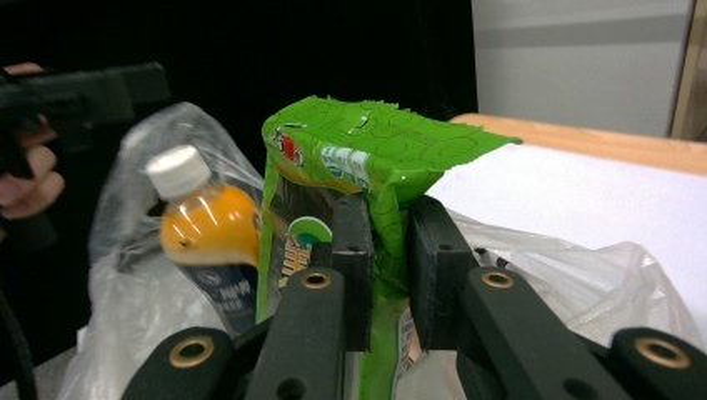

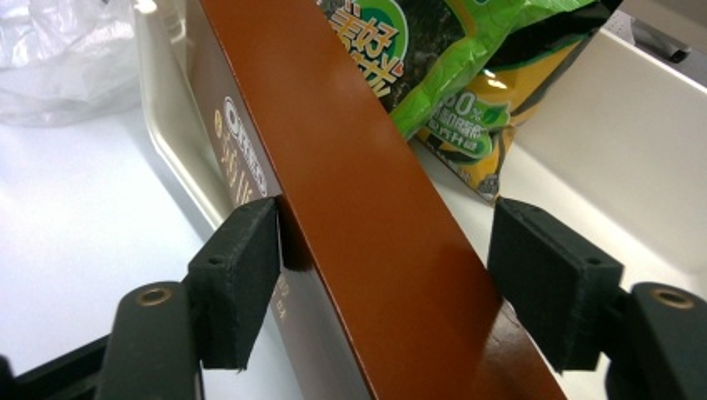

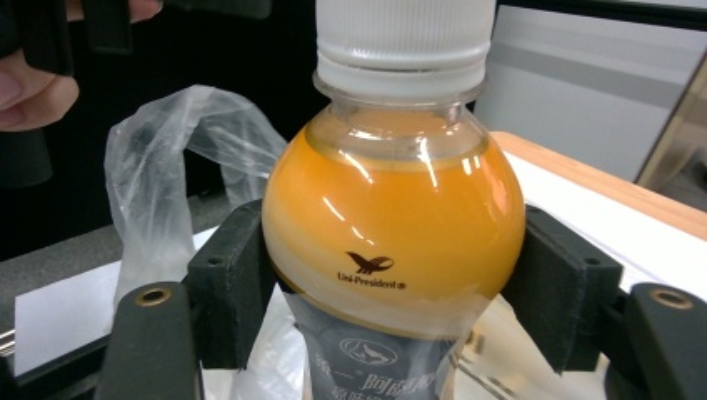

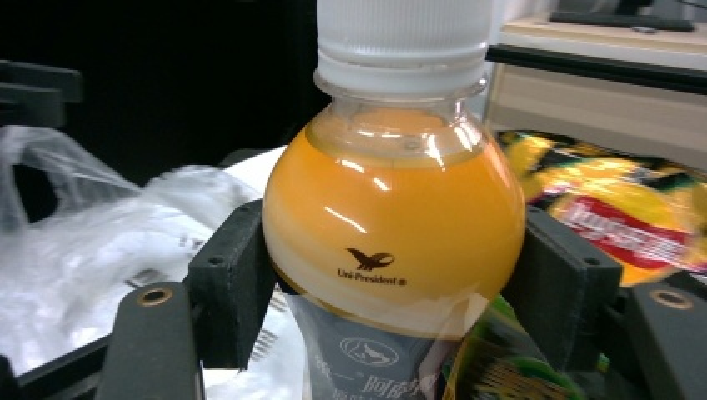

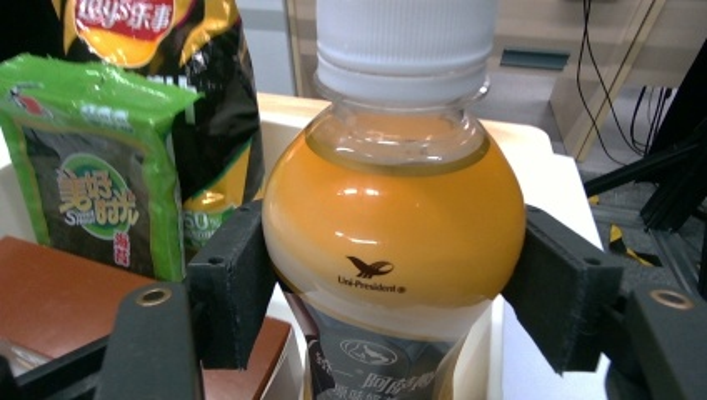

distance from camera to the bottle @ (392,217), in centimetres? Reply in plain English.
The camera sees the bottle @ (392,217) at a depth of 7 cm.

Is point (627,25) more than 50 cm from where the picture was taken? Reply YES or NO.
YES.

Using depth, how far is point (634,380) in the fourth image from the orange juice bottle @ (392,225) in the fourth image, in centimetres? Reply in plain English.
In the real scene, point (634,380) in the fourth image and the orange juice bottle @ (392,225) in the fourth image are separated by 5 cm, point to point.

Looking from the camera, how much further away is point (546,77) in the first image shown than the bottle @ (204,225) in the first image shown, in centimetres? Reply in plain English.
The extra depth of point (546,77) in the first image shown over the bottle @ (204,225) in the first image shown is 114 cm.

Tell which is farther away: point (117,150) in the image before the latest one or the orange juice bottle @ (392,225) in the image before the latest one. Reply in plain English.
For point (117,150) in the image before the latest one versus the orange juice bottle @ (392,225) in the image before the latest one, the deeper object is point (117,150) in the image before the latest one.

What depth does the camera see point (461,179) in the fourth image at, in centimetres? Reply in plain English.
In camera coordinates, point (461,179) in the fourth image has a depth of 7 cm.

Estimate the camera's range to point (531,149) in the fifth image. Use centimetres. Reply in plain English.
Looking through the camera, point (531,149) in the fifth image is about 41 cm away.

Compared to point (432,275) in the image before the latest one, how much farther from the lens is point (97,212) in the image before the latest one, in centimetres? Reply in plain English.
Along the optical axis, point (97,212) in the image before the latest one is offset behind point (432,275) in the image before the latest one by 28 cm.

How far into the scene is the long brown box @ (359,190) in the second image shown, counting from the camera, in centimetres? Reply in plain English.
Along the camera's viewing axis, the long brown box @ (359,190) in the second image shown is 9 cm out.

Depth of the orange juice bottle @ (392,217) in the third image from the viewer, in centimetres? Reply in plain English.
From where the picture was taken, the orange juice bottle @ (392,217) in the third image is about 7 cm away.

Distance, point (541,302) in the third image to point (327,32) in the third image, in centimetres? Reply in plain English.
A string stretched from point (541,302) in the third image to point (327,32) in the third image would measure 7 cm.

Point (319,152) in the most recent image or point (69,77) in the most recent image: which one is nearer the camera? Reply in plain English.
Of the two, point (319,152) in the most recent image and point (69,77) in the most recent image, the one nearest the camera is point (319,152) in the most recent image.

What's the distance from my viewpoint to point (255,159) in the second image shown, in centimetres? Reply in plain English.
The camera sees point (255,159) in the second image shown at a depth of 10 cm.

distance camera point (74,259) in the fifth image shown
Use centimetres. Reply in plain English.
In camera coordinates, point (74,259) in the fifth image shown has a depth of 19 cm.

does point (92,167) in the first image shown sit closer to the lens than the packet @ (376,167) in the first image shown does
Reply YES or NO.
NO.

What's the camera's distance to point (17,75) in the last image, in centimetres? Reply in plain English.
Relative to the camera, point (17,75) in the last image sits at a depth of 19 cm.

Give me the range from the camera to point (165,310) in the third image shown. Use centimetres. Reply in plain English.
The range from the camera to point (165,310) in the third image shown is 6 cm.

